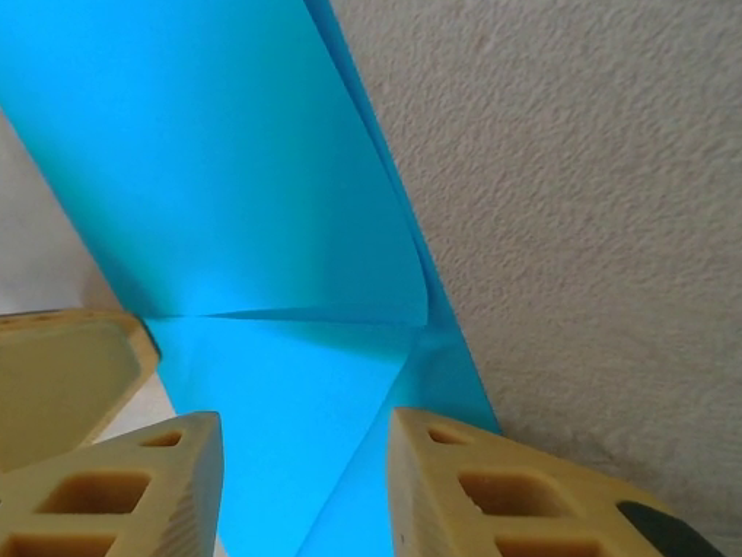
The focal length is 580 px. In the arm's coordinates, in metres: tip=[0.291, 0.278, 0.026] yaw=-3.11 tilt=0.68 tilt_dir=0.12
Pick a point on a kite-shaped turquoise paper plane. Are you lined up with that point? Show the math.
Kite-shaped turquoise paper plane: at (149, 28)
Spot straight below the gripper: (353, 389)
Error right in the image ≈ -0.043 m
Error up in the image ≈ 0.057 m
Image right, in the arm's axes = (cos(yaw), sin(yaw)) = (cos(-3.11), sin(-3.11)) = (-1.000, -0.032)
Image up, in the arm's axes = (-sin(yaw), cos(yaw)) = (0.032, -1.000)
Move = error right × image right + error up × image up = -0.043 × (-1.000, -0.032) + 0.057 × (0.032, -1.000) = (0.045, -0.056) m
Target = tip + move = (0.291, 0.278) + (0.045, -0.056) = (0.336, 0.222) m
Length of the move = √(0.045² + (-0.056)²) = 0.072 m
Lined up (within 0.02 m)? 0.072 ≥ 0.02, so no
